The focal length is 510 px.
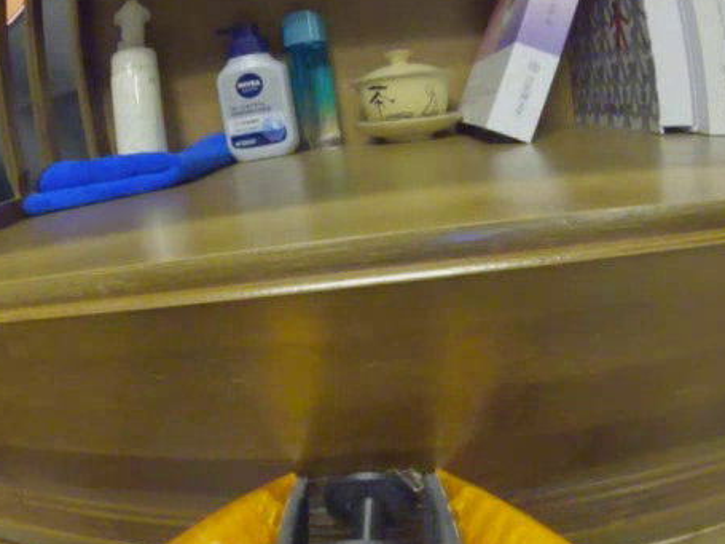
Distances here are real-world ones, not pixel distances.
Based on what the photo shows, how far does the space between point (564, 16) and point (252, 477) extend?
0.311m

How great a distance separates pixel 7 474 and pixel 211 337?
131 mm

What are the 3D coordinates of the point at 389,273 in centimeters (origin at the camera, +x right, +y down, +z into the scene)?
(0.6, 0.0, 11.6)

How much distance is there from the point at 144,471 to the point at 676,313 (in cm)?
16.6

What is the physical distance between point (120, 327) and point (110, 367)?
1.6 centimetres

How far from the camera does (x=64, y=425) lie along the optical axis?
0.451ft

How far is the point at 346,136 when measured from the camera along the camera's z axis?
437 mm

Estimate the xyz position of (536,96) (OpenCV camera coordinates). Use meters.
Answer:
(0.102, -0.119, 0.274)

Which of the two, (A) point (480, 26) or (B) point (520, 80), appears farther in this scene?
(A) point (480, 26)

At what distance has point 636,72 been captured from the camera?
0.291m

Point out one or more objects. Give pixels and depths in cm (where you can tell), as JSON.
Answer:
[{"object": "white pump bottle", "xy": [137, 83], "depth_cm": 39.8}, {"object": "saucer", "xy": [408, 128], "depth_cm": 37.5}, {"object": "blue cloth", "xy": [121, 173], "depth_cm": 33.2}, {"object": "countertop", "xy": [424, 206]}, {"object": "lotion bottle", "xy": [257, 96], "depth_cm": 40.4}]

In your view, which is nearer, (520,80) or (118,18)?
(520,80)

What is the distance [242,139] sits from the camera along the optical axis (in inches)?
16.49

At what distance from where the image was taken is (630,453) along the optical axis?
13.3 cm

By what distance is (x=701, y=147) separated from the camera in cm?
21.4

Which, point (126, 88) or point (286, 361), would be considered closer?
point (286, 361)

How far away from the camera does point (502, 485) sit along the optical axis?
0.451ft

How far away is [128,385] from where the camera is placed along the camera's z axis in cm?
13.0
